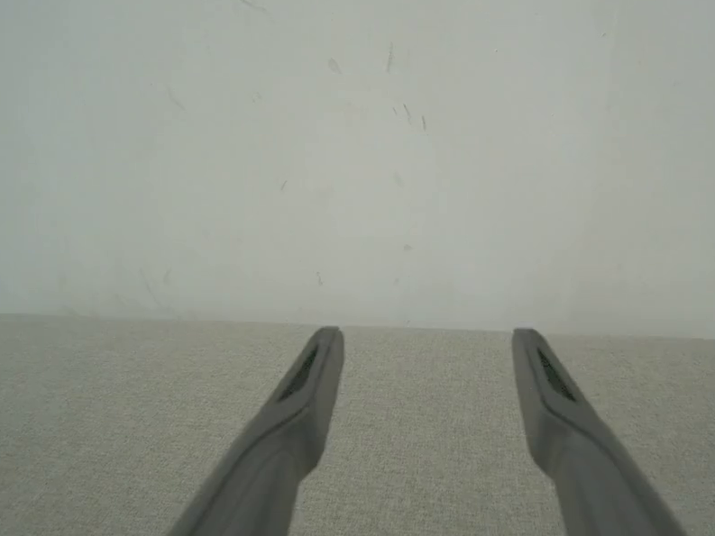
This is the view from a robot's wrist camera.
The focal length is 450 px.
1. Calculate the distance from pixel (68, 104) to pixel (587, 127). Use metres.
0.621 metres
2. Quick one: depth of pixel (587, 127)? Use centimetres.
46.2 centimetres
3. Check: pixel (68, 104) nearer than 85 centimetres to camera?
yes
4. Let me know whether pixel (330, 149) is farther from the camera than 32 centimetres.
yes
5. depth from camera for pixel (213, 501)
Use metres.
0.067 metres
